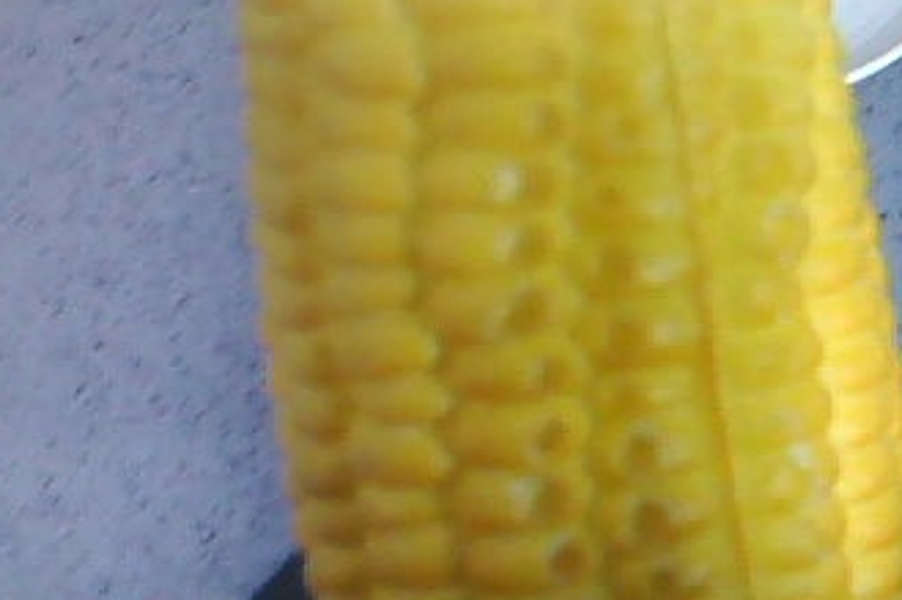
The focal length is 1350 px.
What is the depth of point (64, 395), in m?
0.38
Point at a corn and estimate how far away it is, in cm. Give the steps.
Position in the image: (579, 324)
Opposite edges: (273, 373), (883, 277)
Apparent size = sqrt((883 - 273)^2 + (373 - 277)^2) = 618 px
Physical size ≈ 4.4 cm
Distance = focal length * physical size / apparent size = 1350 * 4.4 / 618 = 9.6 cm
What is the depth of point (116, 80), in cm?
41.3
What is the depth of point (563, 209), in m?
0.09
